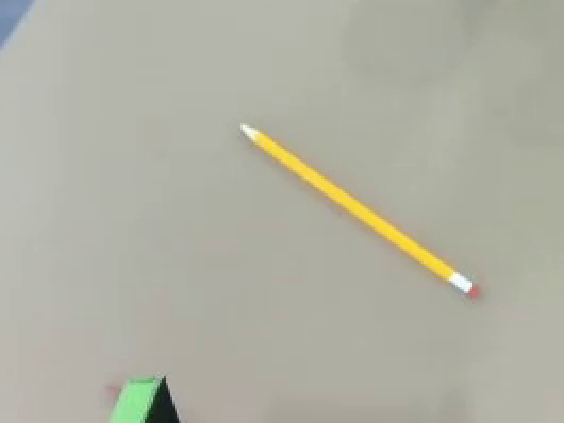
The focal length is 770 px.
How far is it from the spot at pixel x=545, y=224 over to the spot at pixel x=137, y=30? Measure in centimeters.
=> roughly 31.0 cm
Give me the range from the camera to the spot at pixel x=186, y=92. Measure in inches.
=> 20.3 in, roughly.
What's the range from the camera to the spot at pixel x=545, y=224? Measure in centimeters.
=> Depth: 45.2 cm.
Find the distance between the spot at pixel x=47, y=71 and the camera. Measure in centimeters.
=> Roughly 54.0 cm from the viewpoint.
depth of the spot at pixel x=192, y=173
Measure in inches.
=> Its depth is about 19.6 in.
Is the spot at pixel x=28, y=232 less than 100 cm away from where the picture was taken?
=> yes
